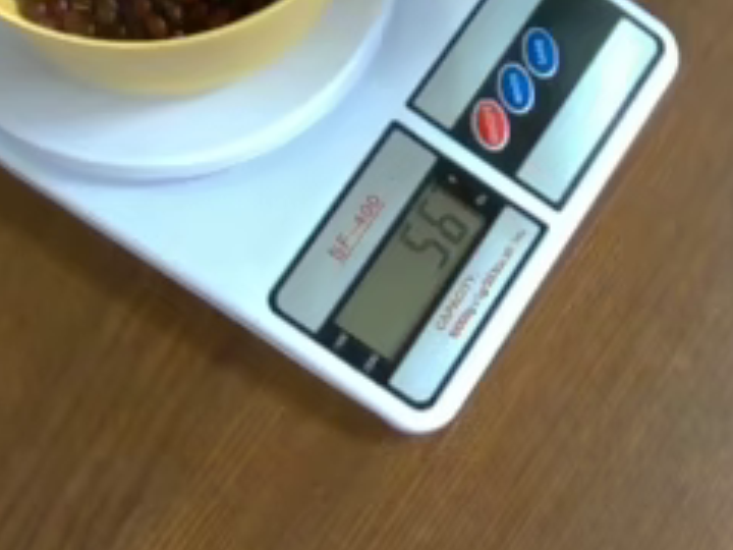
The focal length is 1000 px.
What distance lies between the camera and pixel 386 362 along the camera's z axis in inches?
11.07

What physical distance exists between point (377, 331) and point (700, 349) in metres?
0.102

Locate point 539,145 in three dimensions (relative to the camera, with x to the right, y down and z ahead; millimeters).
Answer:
(52, -39, 303)

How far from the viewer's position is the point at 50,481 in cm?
28.7

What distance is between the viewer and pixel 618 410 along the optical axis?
296 mm

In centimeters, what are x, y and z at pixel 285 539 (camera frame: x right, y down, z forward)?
(-2.3, 7.7, 28.2)

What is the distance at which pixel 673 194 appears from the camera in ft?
1.043

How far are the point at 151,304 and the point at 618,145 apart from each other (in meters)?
0.150

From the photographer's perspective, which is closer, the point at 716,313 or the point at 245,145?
the point at 245,145

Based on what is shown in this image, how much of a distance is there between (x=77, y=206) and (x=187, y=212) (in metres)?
0.032

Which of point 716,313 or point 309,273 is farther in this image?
point 716,313

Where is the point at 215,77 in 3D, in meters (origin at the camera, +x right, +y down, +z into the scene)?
(-0.040, -0.051, 0.267)

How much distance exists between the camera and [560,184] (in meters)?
0.301

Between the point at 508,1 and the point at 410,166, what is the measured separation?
0.205 feet

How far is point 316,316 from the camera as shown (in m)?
0.282

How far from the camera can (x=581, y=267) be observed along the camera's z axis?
12.19 inches

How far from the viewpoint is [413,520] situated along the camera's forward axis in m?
0.285

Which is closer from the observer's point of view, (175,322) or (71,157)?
(71,157)

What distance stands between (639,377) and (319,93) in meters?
0.127

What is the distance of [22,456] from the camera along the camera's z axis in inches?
11.38

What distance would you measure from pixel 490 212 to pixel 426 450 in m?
0.073
